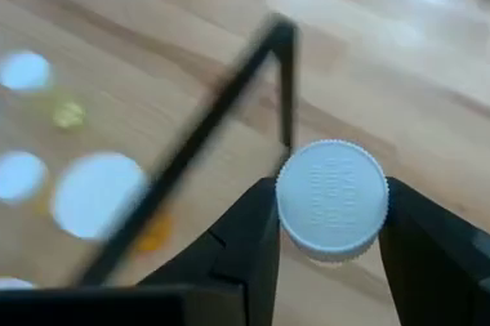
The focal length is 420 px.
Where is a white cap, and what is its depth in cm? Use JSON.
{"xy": [332, 199], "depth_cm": 9.5}
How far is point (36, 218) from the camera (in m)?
0.27
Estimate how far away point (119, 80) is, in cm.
31.9
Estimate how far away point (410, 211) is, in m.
0.09
